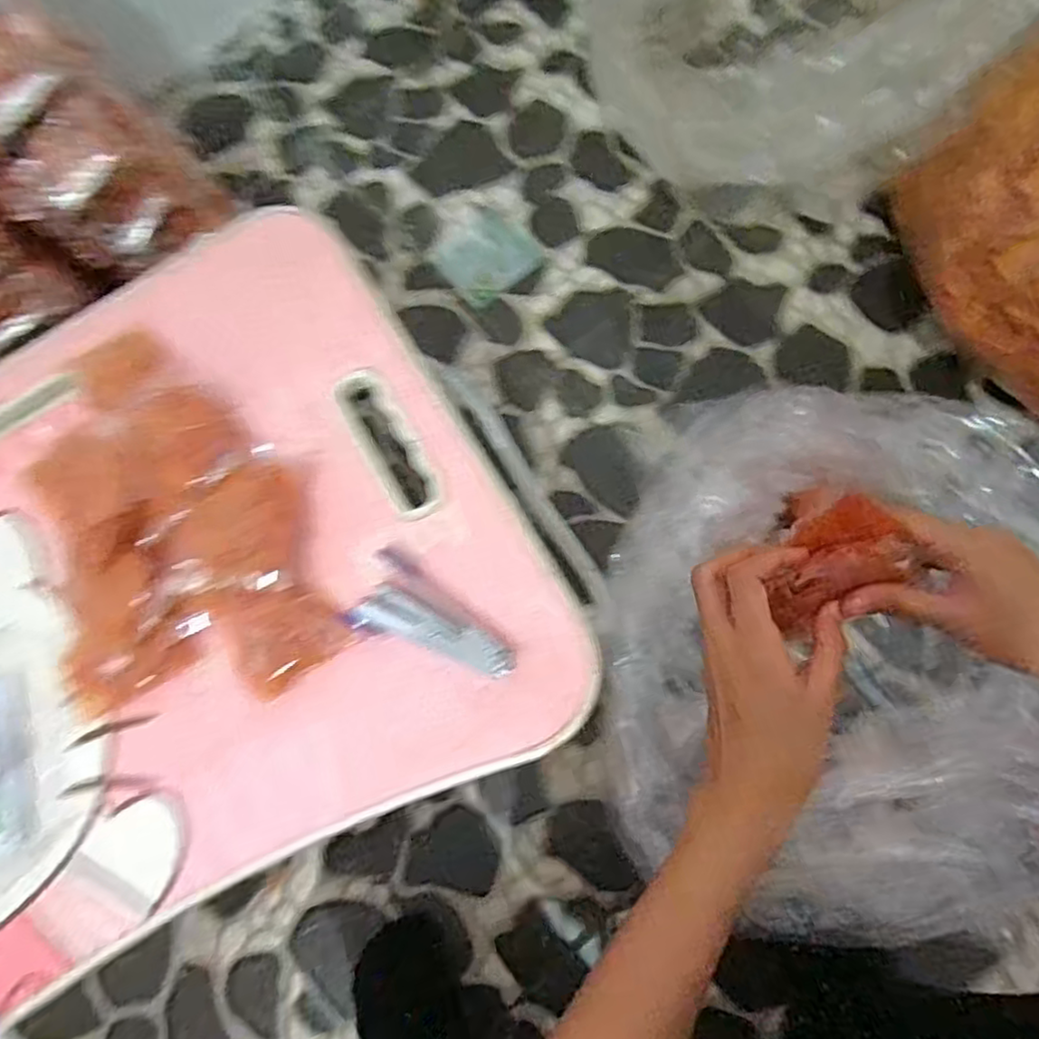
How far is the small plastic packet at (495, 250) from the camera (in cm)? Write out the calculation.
Edges: (450, 285), (520, 223)
Physical size ≈ 10.0 cm
Size in the image = √((520 - 450)² + (285 - 223)²) = 94 px
Focal length ≈ 670 px
Distance from the camera = focal length · physical size / size in the image = 670 · 10.0 / 94 = 71.3 cm
